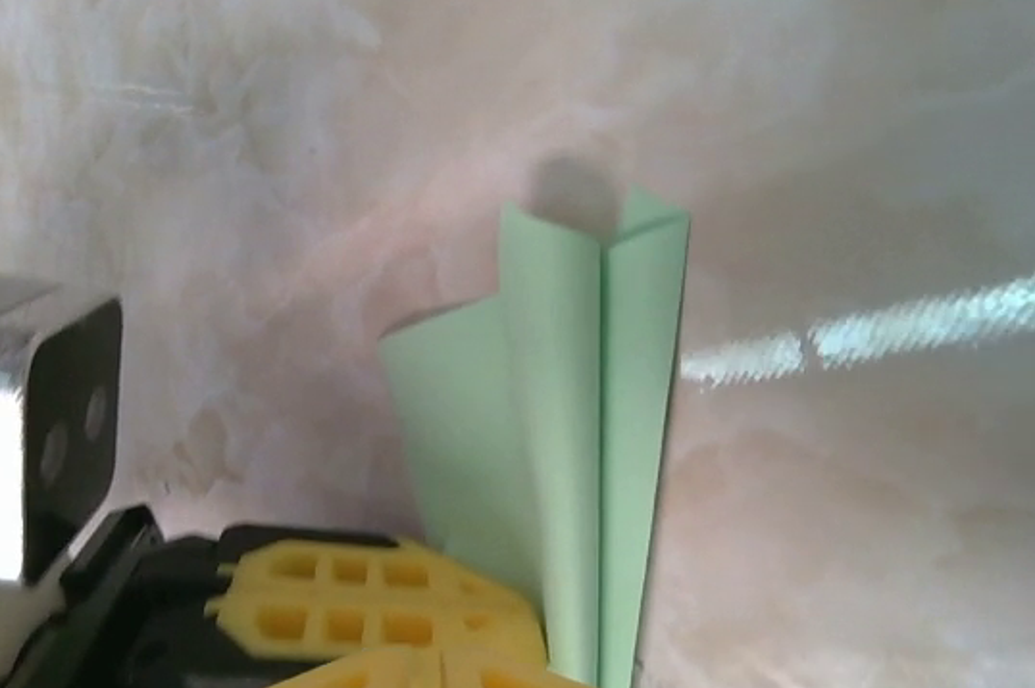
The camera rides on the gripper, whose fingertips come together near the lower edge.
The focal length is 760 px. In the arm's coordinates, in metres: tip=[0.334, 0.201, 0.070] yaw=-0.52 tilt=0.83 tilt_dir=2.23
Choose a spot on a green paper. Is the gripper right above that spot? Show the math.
Green paper: at (643, 270)
Where the gripper would land: (669, 550)
Gap right in the image ≈ -0.007 m
Gap up in the image ≈ 0.050 m
Image right, in the arm's axes = (cos(yaw), sin(yaw)) = (cos(-0.52), sin(-0.52)) = (0.868, -0.497)
Image up, in the arm's axes = (-sin(yaw), cos(yaw)) = (0.497, 0.868)
Move = gap right × image right + gap up × image up = -0.007 × (0.868, -0.497) + 0.050 × (0.497, 0.868) = (0.019, 0.047) m
Goal = tip + move = (0.334, 0.201) + (0.019, 0.047) = (0.353, 0.248) m
Distance to move = √(0.019² + 0.047²) = 0.051 m
Lined up (within 0.02 m)? 0.051 ≥ 0.02, so no
